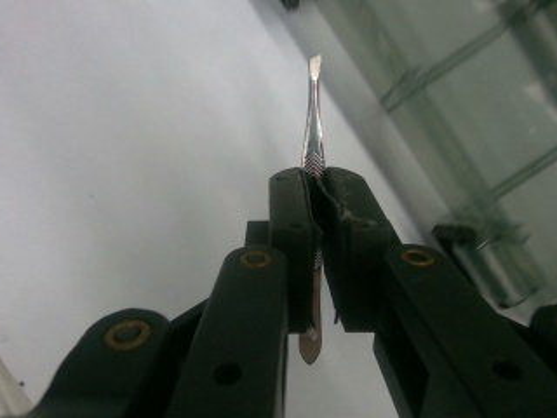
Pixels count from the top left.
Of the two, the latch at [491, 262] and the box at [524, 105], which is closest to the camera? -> The latch
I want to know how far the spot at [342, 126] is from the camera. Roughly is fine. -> Roughly 14 cm
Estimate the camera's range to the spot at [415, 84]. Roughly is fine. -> Roughly 13 cm
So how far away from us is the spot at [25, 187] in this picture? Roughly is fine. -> Roughly 15 cm
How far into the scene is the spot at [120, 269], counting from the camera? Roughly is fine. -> Roughly 14 cm
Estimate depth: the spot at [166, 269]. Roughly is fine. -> Roughly 14 cm
